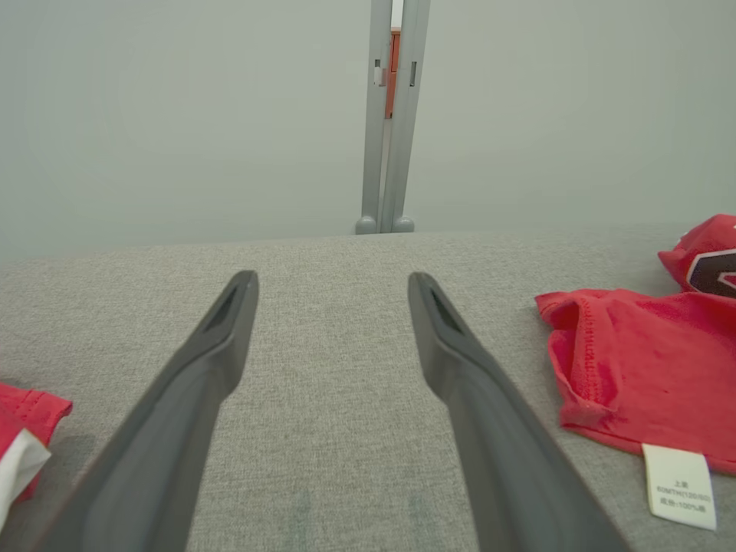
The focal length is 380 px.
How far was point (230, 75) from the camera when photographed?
1.729 ft

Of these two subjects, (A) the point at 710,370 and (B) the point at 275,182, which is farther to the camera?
(B) the point at 275,182

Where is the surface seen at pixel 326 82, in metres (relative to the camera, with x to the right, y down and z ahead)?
(-0.063, -0.299, 0.565)

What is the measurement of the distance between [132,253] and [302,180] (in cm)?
36.1

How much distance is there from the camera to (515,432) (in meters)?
0.066

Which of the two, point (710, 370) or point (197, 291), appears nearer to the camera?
point (710, 370)

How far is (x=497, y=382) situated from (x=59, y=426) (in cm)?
21.8

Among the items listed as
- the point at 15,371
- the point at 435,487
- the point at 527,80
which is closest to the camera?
the point at 435,487

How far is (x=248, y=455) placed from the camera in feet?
0.571

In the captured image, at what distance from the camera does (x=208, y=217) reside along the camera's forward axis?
2.095 feet

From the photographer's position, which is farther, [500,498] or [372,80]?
[372,80]

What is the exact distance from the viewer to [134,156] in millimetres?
555

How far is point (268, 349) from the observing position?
22.9 cm

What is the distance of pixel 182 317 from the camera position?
0.819 feet

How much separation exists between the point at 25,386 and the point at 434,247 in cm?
32.4

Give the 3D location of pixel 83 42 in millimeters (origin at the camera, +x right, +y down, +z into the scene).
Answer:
(-395, -327, 457)

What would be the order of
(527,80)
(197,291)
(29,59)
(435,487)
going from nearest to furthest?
(435,487)
(197,291)
(29,59)
(527,80)

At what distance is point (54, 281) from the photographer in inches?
11.09

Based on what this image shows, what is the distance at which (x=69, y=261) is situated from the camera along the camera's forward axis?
315mm

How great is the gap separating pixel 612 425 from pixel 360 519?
130 millimetres

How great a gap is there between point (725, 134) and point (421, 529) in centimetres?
95.1

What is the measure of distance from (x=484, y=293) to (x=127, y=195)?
59.1cm

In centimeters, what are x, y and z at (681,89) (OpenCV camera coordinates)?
(53.3, -32.0, 67.8)
